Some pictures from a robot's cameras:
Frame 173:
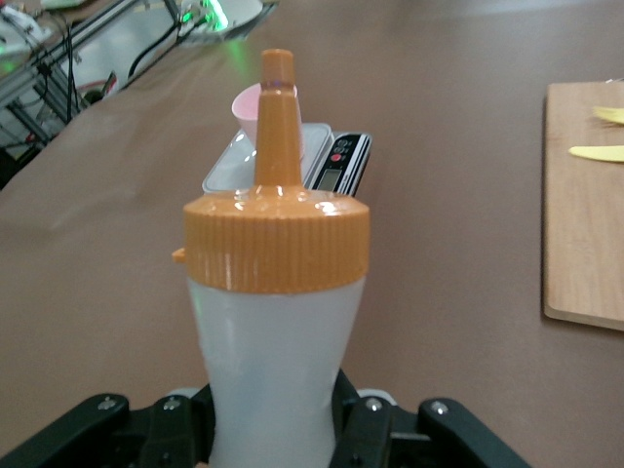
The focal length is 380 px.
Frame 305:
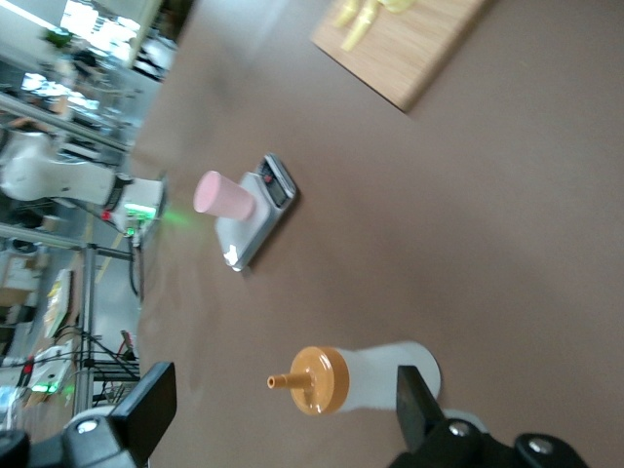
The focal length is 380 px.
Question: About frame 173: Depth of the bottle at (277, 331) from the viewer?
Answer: The camera is 3.4 in from the bottle at (277, 331).

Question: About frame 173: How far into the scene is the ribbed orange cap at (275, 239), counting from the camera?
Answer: Maybe 3.1 in.

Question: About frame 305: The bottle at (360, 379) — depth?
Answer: 12.2 in, roughly.

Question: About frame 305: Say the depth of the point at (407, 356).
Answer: Close to 14.8 in.

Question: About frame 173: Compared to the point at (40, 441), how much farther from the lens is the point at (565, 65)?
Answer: Roughly 17.0 in.

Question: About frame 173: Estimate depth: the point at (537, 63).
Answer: Around 21.3 in.

